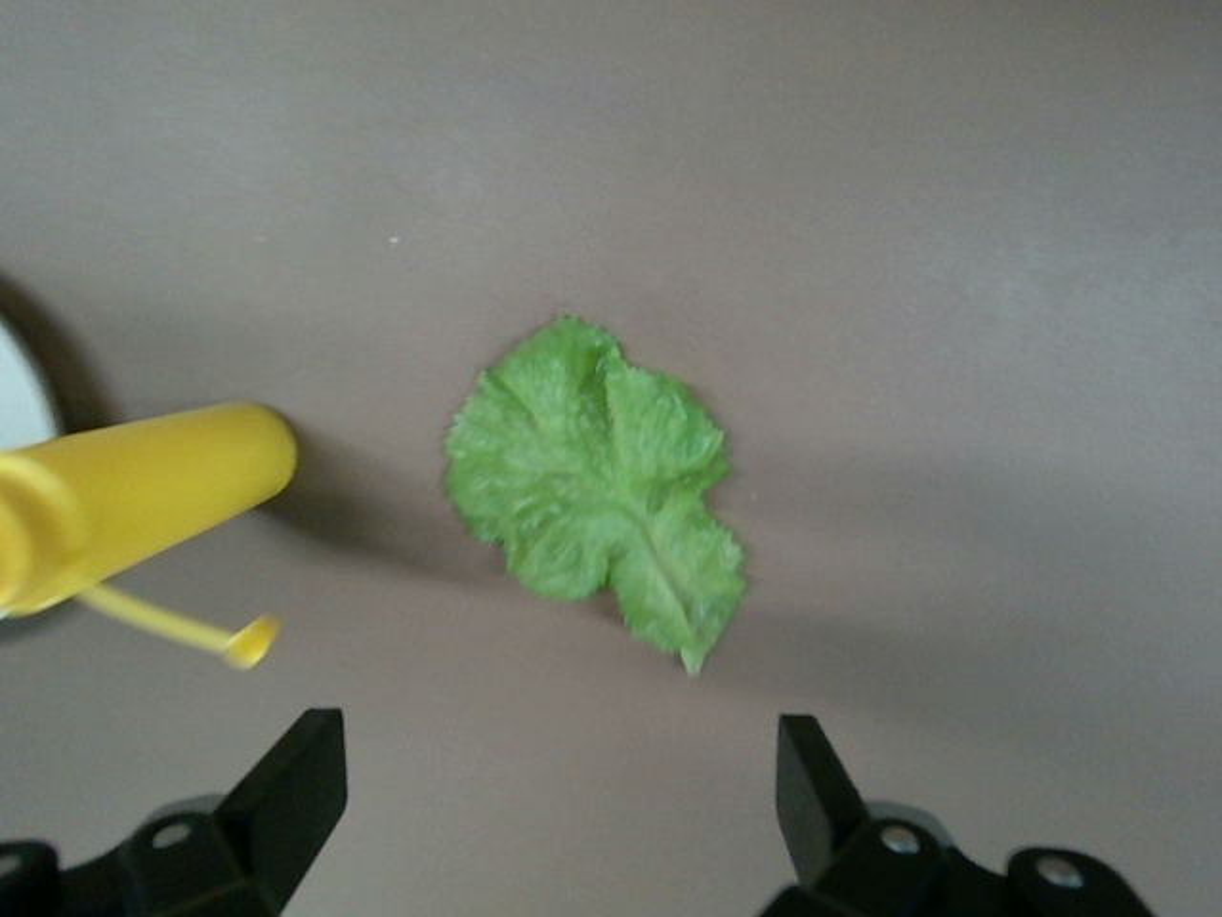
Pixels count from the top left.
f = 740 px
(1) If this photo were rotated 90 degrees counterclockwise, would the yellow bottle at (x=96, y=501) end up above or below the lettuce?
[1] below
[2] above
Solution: [1] below
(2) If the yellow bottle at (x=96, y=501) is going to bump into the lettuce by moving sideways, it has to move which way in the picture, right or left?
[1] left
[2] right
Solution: [2] right
